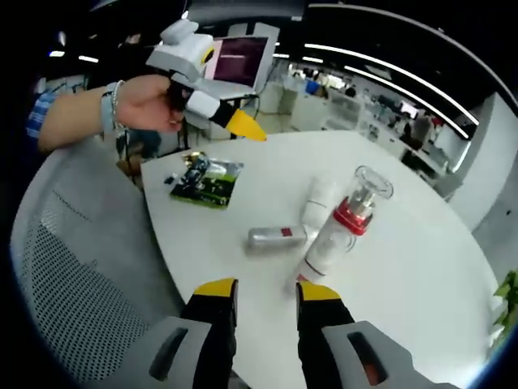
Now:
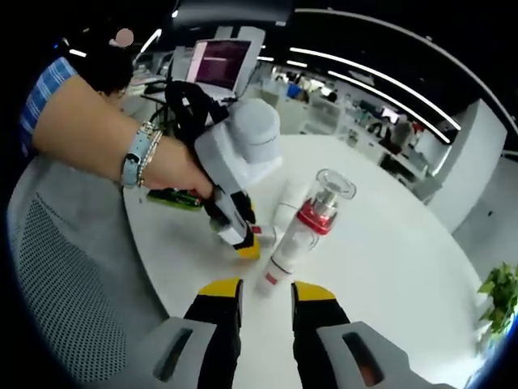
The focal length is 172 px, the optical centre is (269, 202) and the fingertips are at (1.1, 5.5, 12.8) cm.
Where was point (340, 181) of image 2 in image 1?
[377, 179]
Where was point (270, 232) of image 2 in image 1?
[300, 230]
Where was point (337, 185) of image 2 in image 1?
[374, 183]
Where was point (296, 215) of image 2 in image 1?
[332, 214]
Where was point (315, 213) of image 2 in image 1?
[351, 212]
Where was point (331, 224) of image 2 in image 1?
[367, 225]
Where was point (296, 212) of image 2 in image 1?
[332, 211]
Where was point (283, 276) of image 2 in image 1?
[315, 278]
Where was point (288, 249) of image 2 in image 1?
[324, 250]
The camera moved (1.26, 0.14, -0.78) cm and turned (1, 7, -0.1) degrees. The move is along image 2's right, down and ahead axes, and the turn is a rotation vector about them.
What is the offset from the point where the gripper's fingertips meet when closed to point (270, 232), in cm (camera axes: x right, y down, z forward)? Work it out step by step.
Same point in image 1: (300, 230)
Lens distortion: small
With the camera's turn undone = (300, 230) rotated by (-1, -7, 0.1) degrees = (279, 233)
Disparity in x = 279 - 270 = 9 px, too small to triangulate
Depth ~ 26.1 cm
Right of the camera ~ 0.3 cm
Down from the camera ~ 4.6 cm
From the fingertips = (right, down, depth) - fingertips = (0.3, 4.6, 26.1) - (1.1, 5.5, 12.8) = (-0.8, -0.9, 13.3) cm
Between the fingers? no
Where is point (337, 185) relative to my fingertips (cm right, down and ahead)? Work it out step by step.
Same point in image 1: (374, 183)
Lens distortion: too large to triangulate
Depth ~ 14.1 cm
Right of the camera ~ 6.0 cm
Down from the camera ~ -1.5 cm
From the fingertips = (right, down, depth) - fingertips = (6.0, -1.5, 14.1) - (1.1, 5.5, 12.8) = (4.9, -7.0, 1.3) cm
Between the fingers? no
